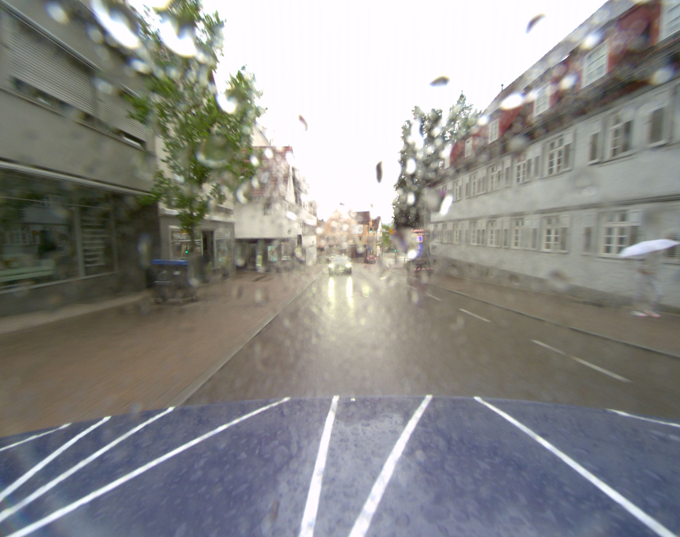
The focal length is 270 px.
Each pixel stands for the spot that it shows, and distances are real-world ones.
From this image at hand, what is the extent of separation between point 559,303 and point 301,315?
381 inches

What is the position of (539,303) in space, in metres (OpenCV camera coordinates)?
(6.72, 1.16, 9.35)

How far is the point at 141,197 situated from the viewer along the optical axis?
342 inches

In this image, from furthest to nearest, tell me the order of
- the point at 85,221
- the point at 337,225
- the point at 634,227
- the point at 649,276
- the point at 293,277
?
the point at 337,225 → the point at 293,277 → the point at 85,221 → the point at 634,227 → the point at 649,276

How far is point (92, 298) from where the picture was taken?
8.56 meters

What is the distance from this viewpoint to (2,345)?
4806 millimetres

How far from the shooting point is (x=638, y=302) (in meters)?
6.63

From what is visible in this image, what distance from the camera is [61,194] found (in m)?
7.60

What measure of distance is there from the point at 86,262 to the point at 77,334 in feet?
15.0

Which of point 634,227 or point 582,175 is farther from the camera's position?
point 582,175

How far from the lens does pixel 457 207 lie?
18.4 m

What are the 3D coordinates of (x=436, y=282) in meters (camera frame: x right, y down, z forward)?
(5.65, 0.83, 16.16)

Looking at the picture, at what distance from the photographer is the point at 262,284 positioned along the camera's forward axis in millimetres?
13910

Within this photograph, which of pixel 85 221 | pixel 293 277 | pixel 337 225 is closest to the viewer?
pixel 85 221

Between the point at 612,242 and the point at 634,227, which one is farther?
the point at 612,242

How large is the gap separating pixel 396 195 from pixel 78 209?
91.2ft

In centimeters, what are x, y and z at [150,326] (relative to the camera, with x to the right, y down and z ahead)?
(-431, 131, 625)

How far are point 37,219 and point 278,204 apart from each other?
1279 centimetres

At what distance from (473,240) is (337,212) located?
56074 mm

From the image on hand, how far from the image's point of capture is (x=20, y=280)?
665cm

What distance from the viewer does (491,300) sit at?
10154 mm

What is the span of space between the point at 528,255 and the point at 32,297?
1665cm

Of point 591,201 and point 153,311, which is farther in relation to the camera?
point 591,201
